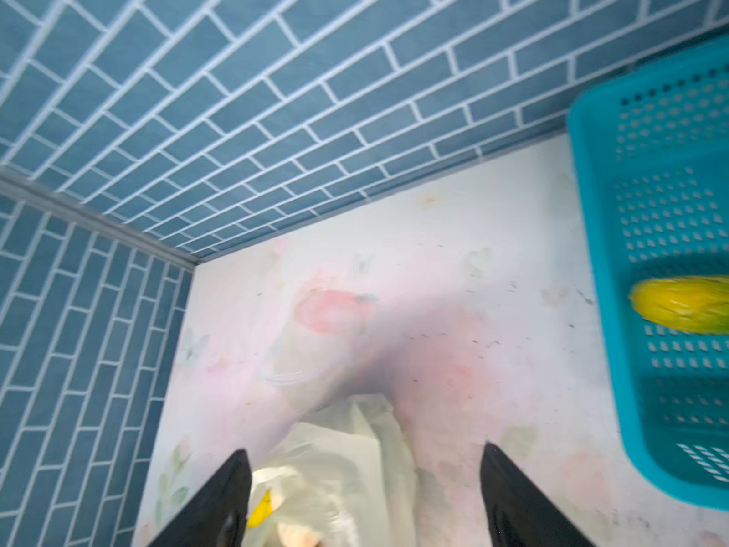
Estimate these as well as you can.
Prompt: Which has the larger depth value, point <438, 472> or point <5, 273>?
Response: point <5, 273>

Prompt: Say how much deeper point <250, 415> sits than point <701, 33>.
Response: approximately 19.6 cm

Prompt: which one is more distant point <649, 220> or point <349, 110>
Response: point <349, 110>

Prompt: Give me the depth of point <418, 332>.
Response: approximately 44.7 cm

